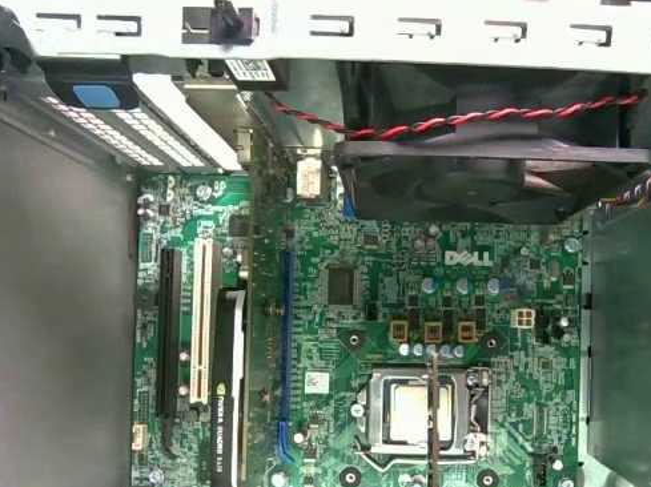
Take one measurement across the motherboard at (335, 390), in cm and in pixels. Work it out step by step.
Physical span: about 24.4 cm
Edge pixels: (134, 385), (578, 398)
Span in pixels = sqrt((578 - 134)^2 + (398 - 385)^2) = 444 px
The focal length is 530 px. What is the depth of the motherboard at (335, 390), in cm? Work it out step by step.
Depth = focal length * physical span / span in pixels = 530 * 24.4 / 444 = 29.1 cm
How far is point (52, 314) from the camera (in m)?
0.223
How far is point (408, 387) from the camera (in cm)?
28.4
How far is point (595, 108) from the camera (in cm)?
14.7
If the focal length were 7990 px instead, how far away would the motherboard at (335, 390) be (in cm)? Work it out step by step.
Depth = focal length * physical span / span in pixels = 7990 * 24.4 / 444 = 439.1 cm
